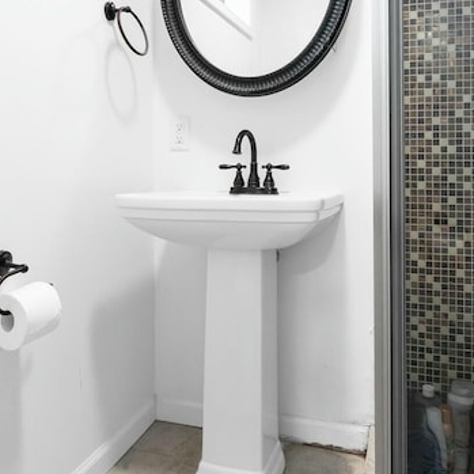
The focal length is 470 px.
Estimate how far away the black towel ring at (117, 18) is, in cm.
154.2
